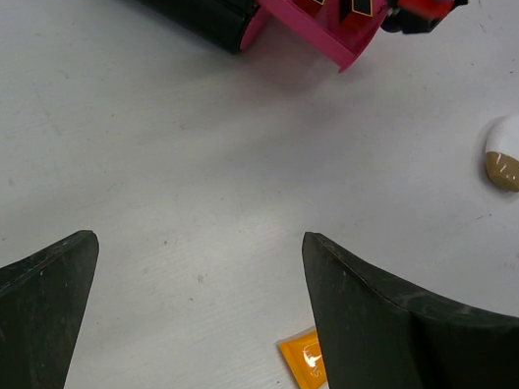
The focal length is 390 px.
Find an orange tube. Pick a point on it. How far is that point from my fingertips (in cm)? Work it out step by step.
Where the fingertips would meet: pixel (198, 240), depth ≈ 14.9 cm
Orange tube: pixel (303, 362), depth ≈ 31.9 cm
Forward = object depth − fingertip depth = 31.9 − 14.9 = 17.0 cm
Right of the fingertips ≈ 8.1 cm
Down from the fingertips ≈ 12.1 cm
Distance = √(forward² + right² + down²) = √(17.0² + 8.1² + 12.1²) = 22.4 cm
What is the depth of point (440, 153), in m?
0.419
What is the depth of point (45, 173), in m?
0.355
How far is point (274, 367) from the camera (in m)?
0.327
